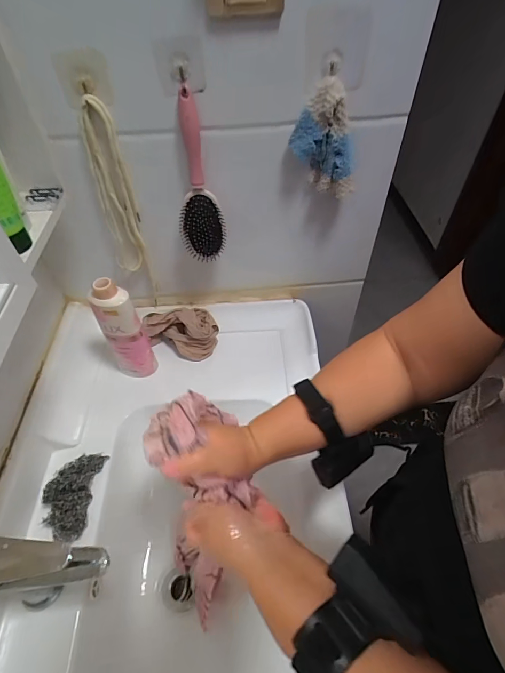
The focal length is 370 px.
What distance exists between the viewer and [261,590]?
0.954 feet

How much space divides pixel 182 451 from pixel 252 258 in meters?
0.46

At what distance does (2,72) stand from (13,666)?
653mm

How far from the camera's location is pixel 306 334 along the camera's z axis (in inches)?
27.76

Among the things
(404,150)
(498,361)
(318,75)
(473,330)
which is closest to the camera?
(498,361)

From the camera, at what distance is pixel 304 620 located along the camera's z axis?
0.872 feet

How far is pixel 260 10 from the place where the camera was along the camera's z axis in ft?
1.32

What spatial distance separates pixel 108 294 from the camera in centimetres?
52.7

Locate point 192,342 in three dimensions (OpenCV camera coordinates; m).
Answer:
(-0.106, 0.011, 0.660)

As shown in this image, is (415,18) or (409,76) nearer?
(415,18)

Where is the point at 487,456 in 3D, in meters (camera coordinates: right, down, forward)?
(0.165, 0.084, 0.260)

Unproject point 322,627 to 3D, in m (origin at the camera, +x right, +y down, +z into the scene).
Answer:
(0.049, 0.202, 0.256)

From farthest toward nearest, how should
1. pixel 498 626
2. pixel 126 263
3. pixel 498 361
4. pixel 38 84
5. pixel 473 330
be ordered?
pixel 126 263, pixel 38 84, pixel 473 330, pixel 498 361, pixel 498 626

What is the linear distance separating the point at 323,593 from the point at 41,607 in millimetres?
379

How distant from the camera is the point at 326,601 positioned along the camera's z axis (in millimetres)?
273

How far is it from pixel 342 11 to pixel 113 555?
2.586 ft

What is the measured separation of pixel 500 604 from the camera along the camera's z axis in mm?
220

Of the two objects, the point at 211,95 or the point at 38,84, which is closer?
the point at 38,84

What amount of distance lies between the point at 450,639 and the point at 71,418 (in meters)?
0.55

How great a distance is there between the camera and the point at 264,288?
0.74 meters

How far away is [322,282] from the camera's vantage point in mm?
737

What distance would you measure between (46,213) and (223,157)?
25.3 cm

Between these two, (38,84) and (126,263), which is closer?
(38,84)
